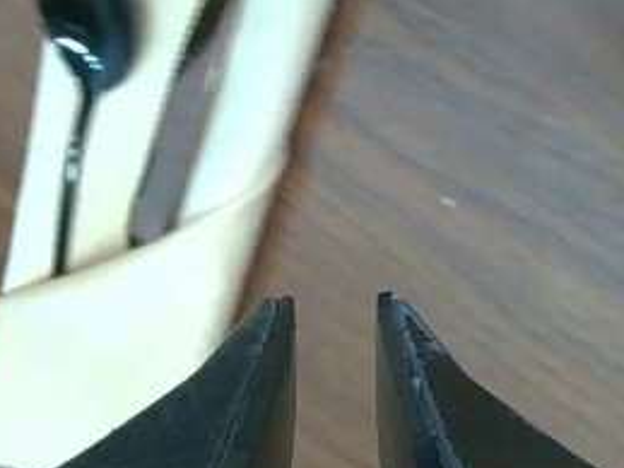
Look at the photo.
pixel (511, 114) camera depth = 251 mm
pixel (8, 242) camera depth = 354 mm
pixel (124, 179) camera depth = 308 mm
pixel (148, 324) camera depth = 304 mm
pixel (405, 54) camera depth = 260 mm
